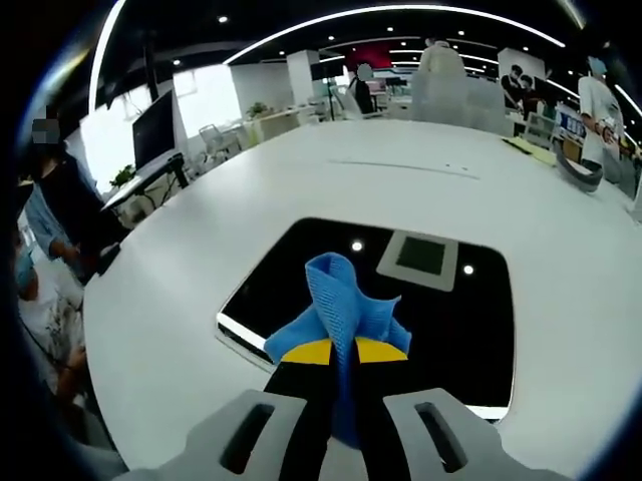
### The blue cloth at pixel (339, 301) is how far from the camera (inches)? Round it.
About 5 inches

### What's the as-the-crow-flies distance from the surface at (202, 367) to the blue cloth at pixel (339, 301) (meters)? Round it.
About 0.13 meters

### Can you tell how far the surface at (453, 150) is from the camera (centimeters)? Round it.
About 41 centimeters

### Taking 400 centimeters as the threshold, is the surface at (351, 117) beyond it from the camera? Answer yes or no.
No

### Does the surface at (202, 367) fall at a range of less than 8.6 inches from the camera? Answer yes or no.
Yes

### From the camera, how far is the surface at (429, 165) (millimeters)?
About 345 millimeters

